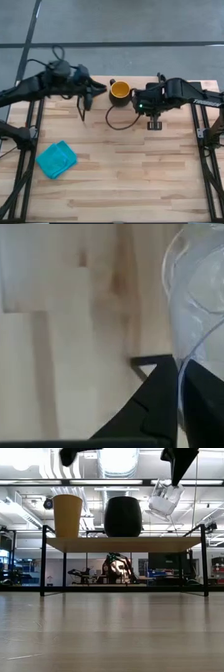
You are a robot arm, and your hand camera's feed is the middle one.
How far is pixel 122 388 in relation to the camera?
38.7cm

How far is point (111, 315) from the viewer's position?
0.364m

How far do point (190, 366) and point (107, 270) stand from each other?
271mm

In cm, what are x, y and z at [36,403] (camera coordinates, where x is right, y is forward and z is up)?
(-8.1, 36.9, -7.4)

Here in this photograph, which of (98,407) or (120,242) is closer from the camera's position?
(120,242)

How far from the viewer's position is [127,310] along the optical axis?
1.203 feet

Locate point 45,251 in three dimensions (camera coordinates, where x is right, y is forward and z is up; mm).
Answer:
(-68, 335, 87)

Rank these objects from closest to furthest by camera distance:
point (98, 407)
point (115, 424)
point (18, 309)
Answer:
point (115, 424)
point (18, 309)
point (98, 407)

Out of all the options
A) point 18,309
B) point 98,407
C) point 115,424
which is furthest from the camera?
point 98,407

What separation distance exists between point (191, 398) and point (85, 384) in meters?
0.295

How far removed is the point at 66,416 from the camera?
0.380 meters

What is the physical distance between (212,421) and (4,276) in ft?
0.995

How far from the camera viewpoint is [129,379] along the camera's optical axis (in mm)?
386

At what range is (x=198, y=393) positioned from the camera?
0.082 meters

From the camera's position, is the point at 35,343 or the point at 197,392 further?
the point at 35,343

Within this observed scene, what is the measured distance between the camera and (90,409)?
1.260ft

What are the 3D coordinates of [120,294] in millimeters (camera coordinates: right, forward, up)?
(10, 361, 47)

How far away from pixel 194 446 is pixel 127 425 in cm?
3.5

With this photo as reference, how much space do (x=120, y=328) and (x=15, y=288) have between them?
0.119m

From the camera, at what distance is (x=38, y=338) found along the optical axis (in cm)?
35.4

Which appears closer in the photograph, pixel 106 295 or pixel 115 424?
pixel 115 424

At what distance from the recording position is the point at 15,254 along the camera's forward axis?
33.0 cm
